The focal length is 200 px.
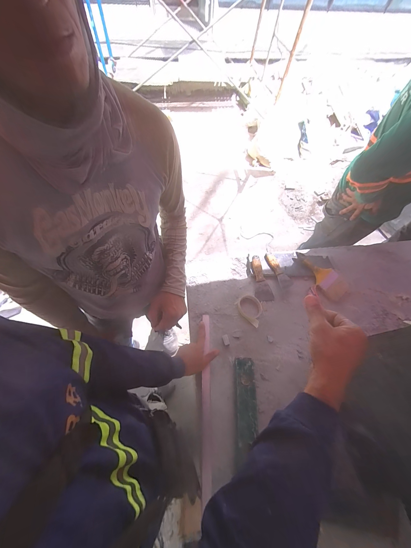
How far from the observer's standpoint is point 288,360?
2.223 feet

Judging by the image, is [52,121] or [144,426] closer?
[52,121]

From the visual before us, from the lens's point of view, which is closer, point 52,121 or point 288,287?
point 52,121

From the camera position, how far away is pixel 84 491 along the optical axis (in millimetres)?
208

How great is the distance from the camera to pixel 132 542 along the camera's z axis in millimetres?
241

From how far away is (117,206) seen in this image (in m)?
0.370

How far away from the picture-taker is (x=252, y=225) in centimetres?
193.3

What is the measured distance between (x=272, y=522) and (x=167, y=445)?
302 mm

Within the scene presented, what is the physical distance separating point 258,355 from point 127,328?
1.537 ft

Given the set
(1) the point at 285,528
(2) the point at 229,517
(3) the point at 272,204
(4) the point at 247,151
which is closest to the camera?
(1) the point at 285,528

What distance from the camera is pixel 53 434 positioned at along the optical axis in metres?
0.213

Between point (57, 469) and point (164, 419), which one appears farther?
point (164, 419)

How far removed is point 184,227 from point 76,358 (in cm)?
42.5

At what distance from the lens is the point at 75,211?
1.027 feet

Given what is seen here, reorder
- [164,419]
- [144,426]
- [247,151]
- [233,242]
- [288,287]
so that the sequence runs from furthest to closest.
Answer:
[247,151] > [233,242] > [288,287] > [164,419] > [144,426]

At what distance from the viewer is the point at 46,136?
0.760 ft

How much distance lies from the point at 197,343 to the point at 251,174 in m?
2.102

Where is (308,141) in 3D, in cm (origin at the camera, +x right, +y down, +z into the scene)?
(115.3, -148.8, 229.1)

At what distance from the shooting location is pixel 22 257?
360 mm

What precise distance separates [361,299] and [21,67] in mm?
1021

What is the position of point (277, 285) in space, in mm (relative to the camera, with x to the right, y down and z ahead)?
(282, 46, 801)

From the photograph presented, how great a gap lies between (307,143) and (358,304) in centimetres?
227.8

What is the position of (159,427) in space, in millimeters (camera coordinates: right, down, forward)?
(-108, 362, 483)
